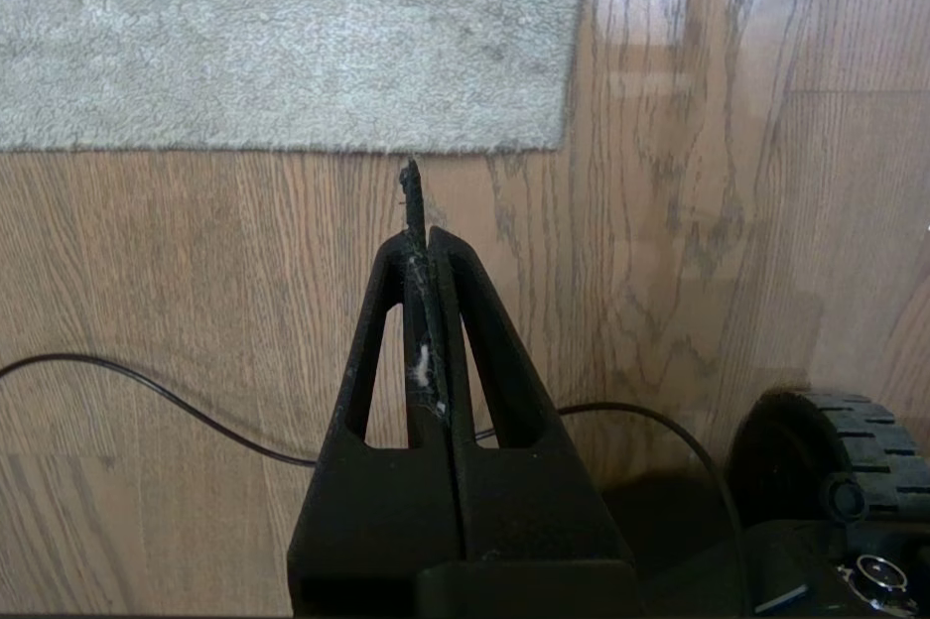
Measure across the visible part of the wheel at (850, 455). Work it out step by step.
Physical size ≈ 13.6 cm
Edge pixels: (730, 459), (919, 454)
Apparent size = √((919 − 730)² + (459 − 454)²) = 189 px
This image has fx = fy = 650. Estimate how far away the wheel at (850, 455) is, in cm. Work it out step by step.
Distance = focal length × physical size ÷ apparent size = 650 × 13.6 ÷ 189 = 46.8 cm
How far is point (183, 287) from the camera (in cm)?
50.3
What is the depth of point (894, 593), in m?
0.34
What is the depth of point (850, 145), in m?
0.45
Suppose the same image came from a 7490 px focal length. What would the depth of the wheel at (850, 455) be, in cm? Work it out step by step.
Distance = focal length × physical size ÷ apparent size = 7490 × 13.6 ÷ 189 = 539.0 cm
